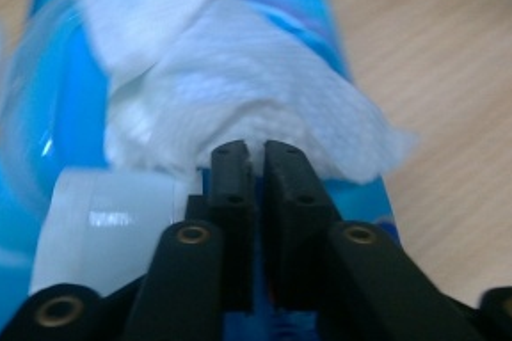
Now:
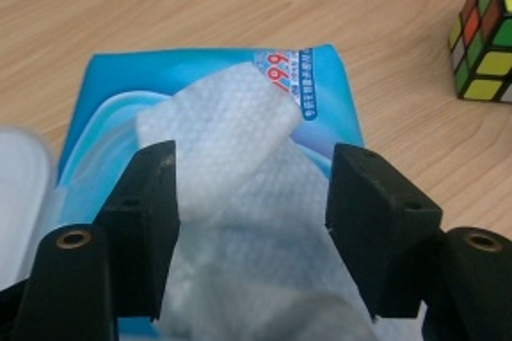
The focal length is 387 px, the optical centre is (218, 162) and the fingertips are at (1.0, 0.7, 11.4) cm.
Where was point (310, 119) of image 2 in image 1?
out of view
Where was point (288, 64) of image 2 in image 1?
out of view
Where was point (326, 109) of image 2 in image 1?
out of view
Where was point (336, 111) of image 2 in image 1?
out of view
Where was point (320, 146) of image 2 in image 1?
out of view
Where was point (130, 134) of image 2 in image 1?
out of view
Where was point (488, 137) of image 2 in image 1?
[487, 1]
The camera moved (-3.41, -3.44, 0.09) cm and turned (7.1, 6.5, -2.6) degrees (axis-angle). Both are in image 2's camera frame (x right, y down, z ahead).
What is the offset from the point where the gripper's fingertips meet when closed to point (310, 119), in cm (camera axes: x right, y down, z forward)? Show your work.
In image 1: out of view, so can't triangulate
Depth by eye ≈ 14.3 cm
Right of the camera = (x − centre x) × depth / focal length = (310 − 218) × 14.3 / 387 = 3.4 cm
Down from the camera = (y − centre y) × depth / focal length = (119 − 162) × 14.3 / 387 = -1.6 cm
Offset = (right, down, depth) − fingertips = (3.4, -1.6, 14.3) − (1.0, 0.7, 11.4) = (2.4, -2.3, 2.9) cm
Would closing now pinch that exact spot? no
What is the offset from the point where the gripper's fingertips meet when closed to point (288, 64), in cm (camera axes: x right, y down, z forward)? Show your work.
In image 1: out of view, so can't triangulate
Depth by eye ≈ 15.9 cm
Right of the camera = (x − centre x) × depth / focal length = (288 − 218) × 15.9 / 387 = 2.9 cm
Down from the camera = (y − centre y) × depth / focal length = (64 − 162) × 15.9 / 387 = -4.0 cm
Offset = (right, down, depth) − fingertips = (2.9, -4.0, 15.9) − (1.0, 0.7, 11.4) = (1.9, -4.7, 4.5) cm
Would closing now pinch that exact spot? no
